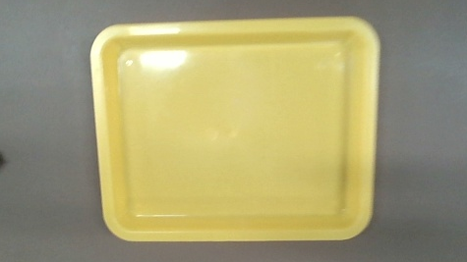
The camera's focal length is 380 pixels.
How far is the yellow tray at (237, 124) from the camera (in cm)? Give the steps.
True size ≈ 33.6 cm
Edge pixels: (96, 130), (374, 128)
Size in the image = √((374 − 96)² + (130 − 128)²) = 278 px
Distance = focal length × true size ÷ size in the image = 380 × 33.6 ÷ 278 = 45.9 cm
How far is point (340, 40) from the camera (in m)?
0.450
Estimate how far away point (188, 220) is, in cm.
50.0
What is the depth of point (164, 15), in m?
0.461
